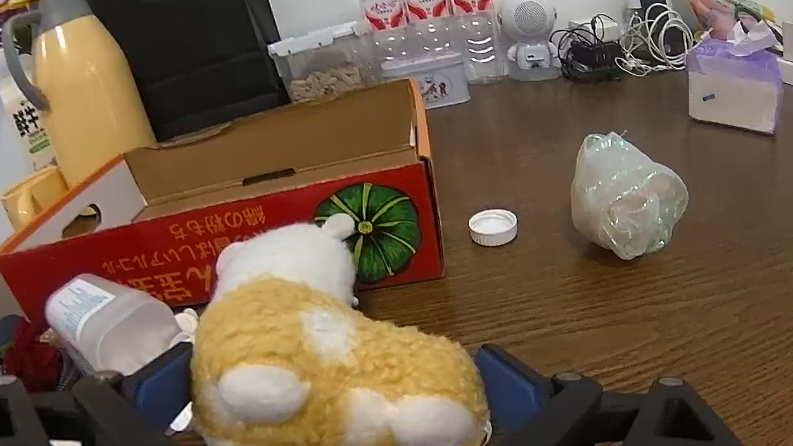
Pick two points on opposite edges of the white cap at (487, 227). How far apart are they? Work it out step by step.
Physical span ≈ 3.0 cm
Edges: (469, 230), (518, 224)
Span in the image = √((518 - 469)² + (230 - 224)²) = 49 px
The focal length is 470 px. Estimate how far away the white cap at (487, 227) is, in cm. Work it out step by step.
Distance from the camera = focal length × physical span / span in the image = 470 × 3.0 / 49 = 28.8 cm
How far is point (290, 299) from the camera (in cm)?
12.9
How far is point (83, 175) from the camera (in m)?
0.529
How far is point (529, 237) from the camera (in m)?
0.268
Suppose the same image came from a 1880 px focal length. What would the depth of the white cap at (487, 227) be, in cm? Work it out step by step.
Distance from the camera = focal length × physical span / span in the image = 1880 × 3.0 / 49 = 115.1 cm
